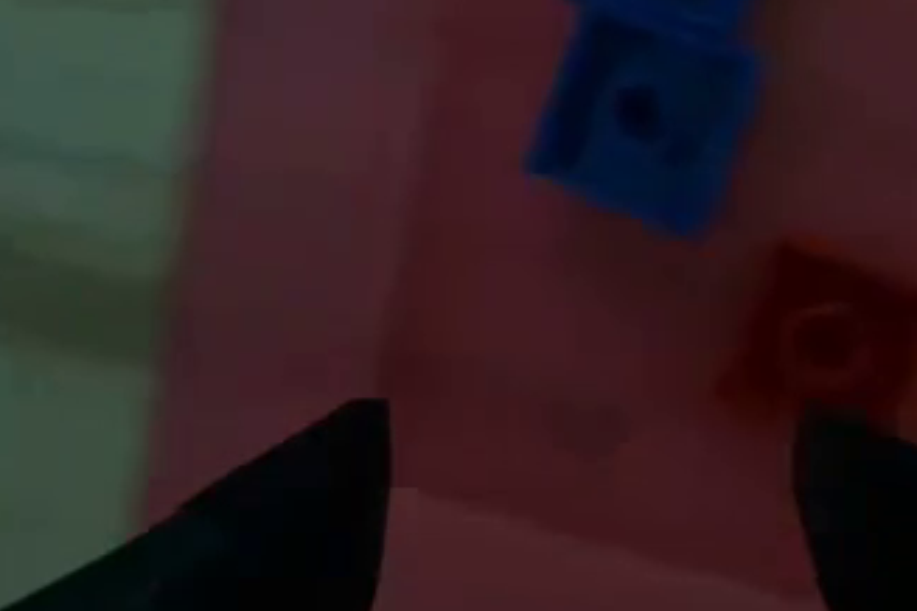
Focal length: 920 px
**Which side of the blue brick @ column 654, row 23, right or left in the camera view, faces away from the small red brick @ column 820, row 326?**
left

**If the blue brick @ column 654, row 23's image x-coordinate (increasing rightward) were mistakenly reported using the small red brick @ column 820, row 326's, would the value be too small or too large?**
too large

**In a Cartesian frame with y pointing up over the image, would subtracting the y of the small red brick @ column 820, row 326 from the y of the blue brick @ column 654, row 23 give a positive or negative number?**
positive

